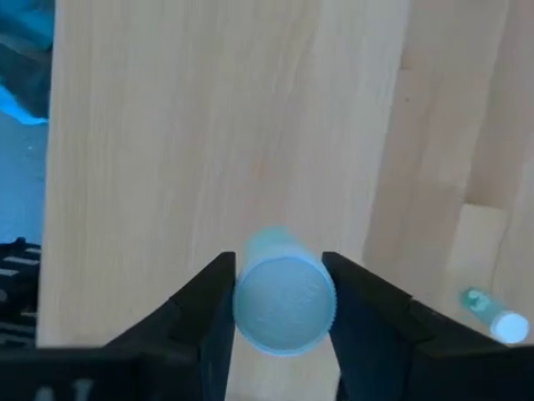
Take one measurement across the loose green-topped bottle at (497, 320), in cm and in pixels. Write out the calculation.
Actual span ≈ 6.5 cm
Edges: (461, 297), (526, 338)
Apparent span = √((526 - 461)² + (338 - 297)²) = 77 px
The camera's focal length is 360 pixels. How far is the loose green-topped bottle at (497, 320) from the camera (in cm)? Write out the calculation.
Distance from the camera = focal length · actual span / apparent span = 360 · 6.5 / 77 = 30.4 cm
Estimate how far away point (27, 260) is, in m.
0.50
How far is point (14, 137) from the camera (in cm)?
123.2
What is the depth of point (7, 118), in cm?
122.5
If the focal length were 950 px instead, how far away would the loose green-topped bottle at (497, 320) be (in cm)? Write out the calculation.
Distance from the camera = focal length · actual span / apparent span = 950 · 6.5 / 77 = 80.2 cm
